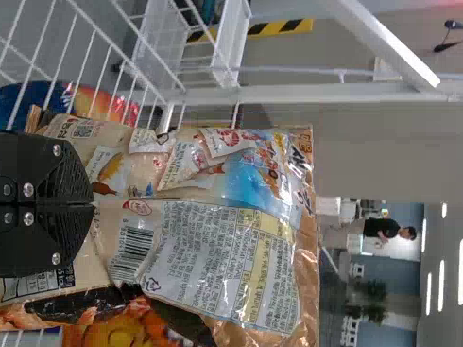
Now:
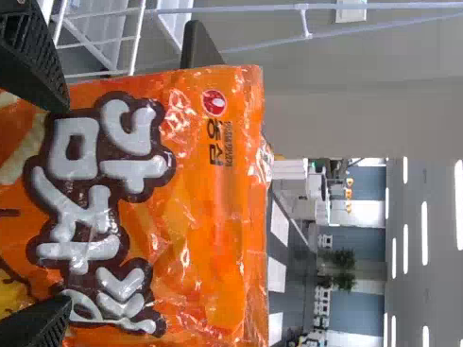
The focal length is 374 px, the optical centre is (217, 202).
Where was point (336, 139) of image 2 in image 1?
[369, 183]
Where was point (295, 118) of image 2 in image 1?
[330, 162]
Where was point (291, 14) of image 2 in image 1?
[331, 71]
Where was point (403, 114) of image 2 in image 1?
[435, 166]
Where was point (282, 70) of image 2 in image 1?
[320, 121]
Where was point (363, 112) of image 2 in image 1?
[395, 162]
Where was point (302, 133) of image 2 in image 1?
[337, 175]
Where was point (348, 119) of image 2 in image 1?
[380, 167]
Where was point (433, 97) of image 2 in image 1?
out of view
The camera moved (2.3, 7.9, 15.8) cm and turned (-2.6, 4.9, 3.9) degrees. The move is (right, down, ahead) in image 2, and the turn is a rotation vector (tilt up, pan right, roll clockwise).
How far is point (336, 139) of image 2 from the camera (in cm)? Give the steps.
Same point in image 1: (369, 183)
Lens distortion: small
Corrected for the turn = (369, 183) rotated by (2.6, -4.9, -3.9) degrees = (331, 158)
Parallax in y = 158 - 139 = 19 px
Pixels from centre = 158 - 202 = -44 px
Depth = (focal length * move down - pixels from centre * move ahead) / parallax = (374 * 7.9 - (-44) * 15.8) / 19 = (2954.6 - (-695.2)) / 19 = 3649.8 / 19 = 192.1 cm
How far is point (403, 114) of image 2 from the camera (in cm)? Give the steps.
Same point in image 1: (435, 166)
Lens distortion: small
Corrected for the turn = (435, 166) rotated by (2.6, -4.9, -3.9) degrees = (392, 138)
Parallax in y = 138 - 114 = 24 px
Pixels from centre = 138 - 202 = -64 px
Depth = (focal length * move down - pixels from centre * move ahead) / parallax = (374 * 7.9 - (-64) * 15.8) / 24 = (2954.6 - (-1011.2)) / 24 = 3965.8 / 24 = 165.2 cm
